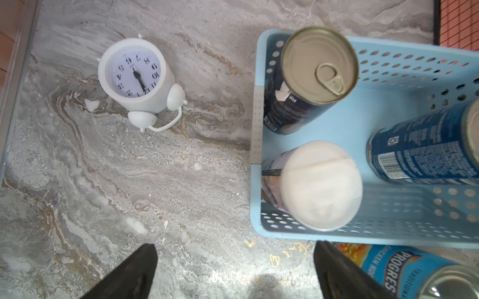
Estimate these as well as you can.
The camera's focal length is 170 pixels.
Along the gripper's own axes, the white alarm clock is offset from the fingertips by 13 cm to the left, 7 cm up and 18 cm forward.
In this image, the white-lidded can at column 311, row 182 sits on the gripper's right.
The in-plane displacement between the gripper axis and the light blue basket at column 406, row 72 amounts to 23 cm to the right and 8 cm up.
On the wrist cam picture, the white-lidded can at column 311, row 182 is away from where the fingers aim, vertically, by 1 cm up.
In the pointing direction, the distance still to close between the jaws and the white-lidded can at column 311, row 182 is 4 cm.
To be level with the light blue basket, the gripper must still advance 19 cm.
